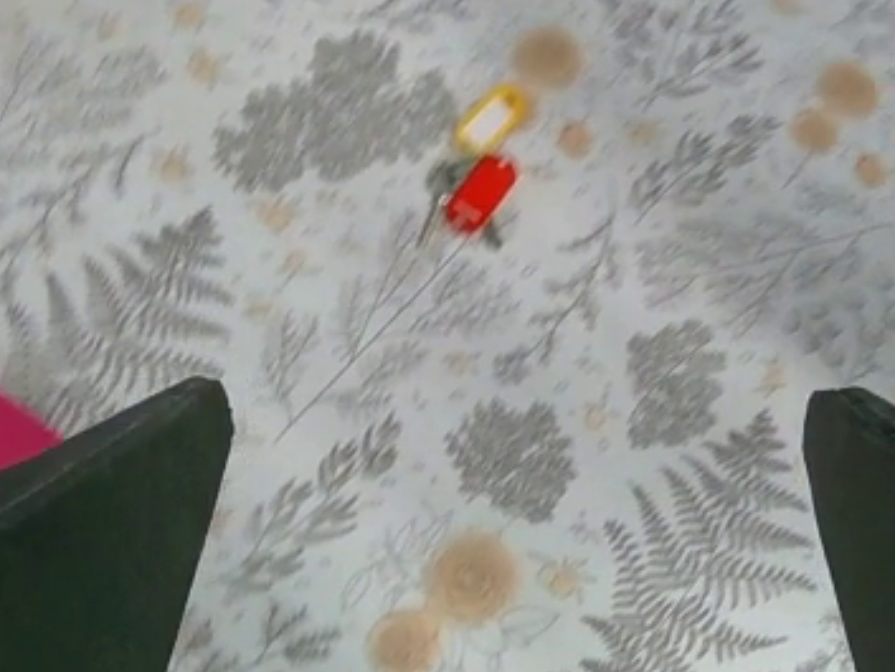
Considering only straight-line distance, is the red tag at (493, 176) more than 0.8 metres from the gripper's fingertips?
No.
gripper left of the yellow tag at (488, 125)?
No.
